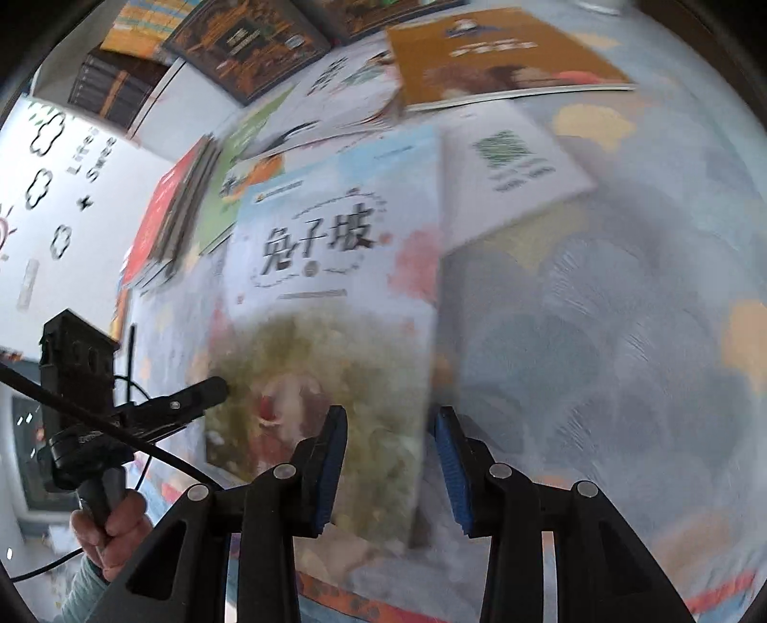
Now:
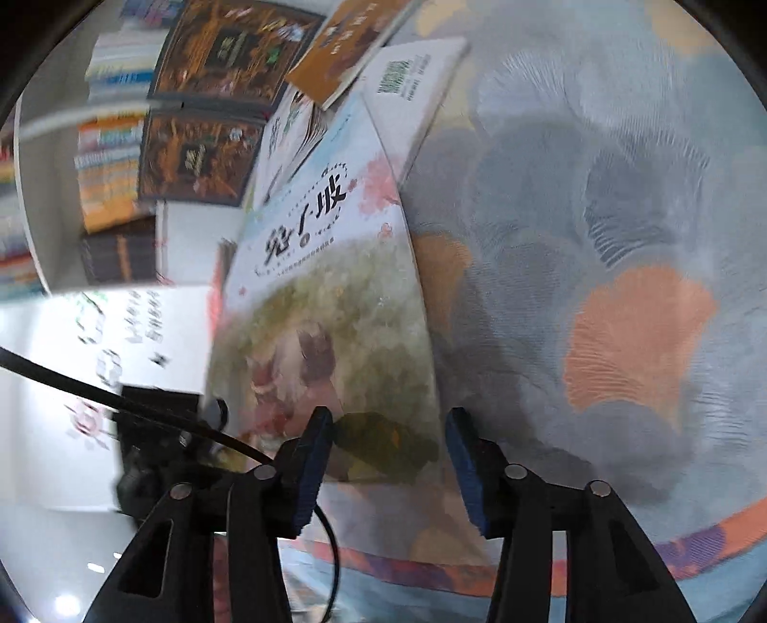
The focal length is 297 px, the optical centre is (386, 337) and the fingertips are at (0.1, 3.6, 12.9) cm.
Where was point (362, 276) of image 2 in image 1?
[373, 362]
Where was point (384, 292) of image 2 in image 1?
[392, 393]
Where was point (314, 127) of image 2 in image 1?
[380, 118]
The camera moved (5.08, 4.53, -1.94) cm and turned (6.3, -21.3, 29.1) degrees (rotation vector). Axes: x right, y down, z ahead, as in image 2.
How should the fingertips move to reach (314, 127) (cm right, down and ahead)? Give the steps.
Match in image 1: (380, 118)
Lens distortion: large, but it has little effect on this depth
Corrected for the turn = (380, 118) rotated by (-6.3, 21.3, -29.1) degrees = (392, 166)
Parallax in x = 392 − 314 = 78 px
Pixels from centre = 392 − 386 = 6 px
Depth = (focal length × move right − pixels from centre × move ahead) / parallax = (297 × 5.08 − 6 × (-1.94)) / 78 = (1508.76 − (-11.64)) / 78 = 1520.4 / 78 = 19.5 cm
Right of the camera ≈ -6.0 cm
Down from the camera ≈ -17.4 cm
Offset = (right, down, depth) − fingertips = (-6.0, -17.4, 19.5) − (0.1, 3.6, 12.9) = (-6.1, -21.0, 6.6) cm
Is that point where the fingertips would close? no
